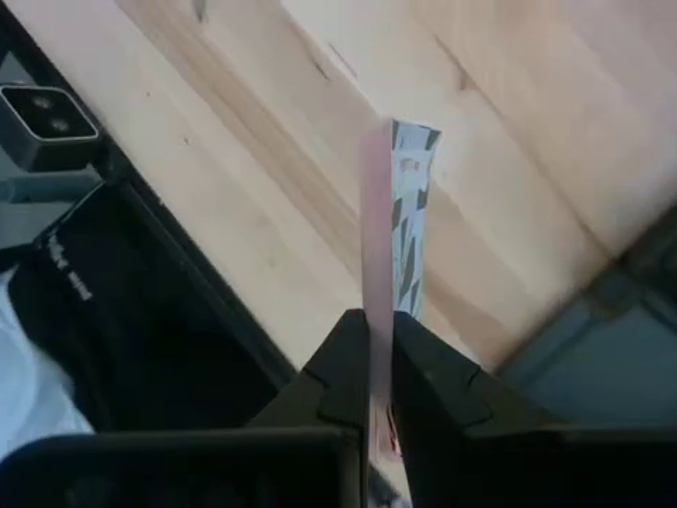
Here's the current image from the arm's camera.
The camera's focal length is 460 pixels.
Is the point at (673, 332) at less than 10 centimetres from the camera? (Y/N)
N

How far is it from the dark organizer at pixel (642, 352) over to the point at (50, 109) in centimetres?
35.5 centimetres

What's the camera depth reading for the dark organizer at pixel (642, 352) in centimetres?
21.8 centimetres

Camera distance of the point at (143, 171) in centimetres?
30.0 centimetres

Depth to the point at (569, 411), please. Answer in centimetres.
23.6 centimetres

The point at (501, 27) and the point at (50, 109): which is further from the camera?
The point at (50, 109)

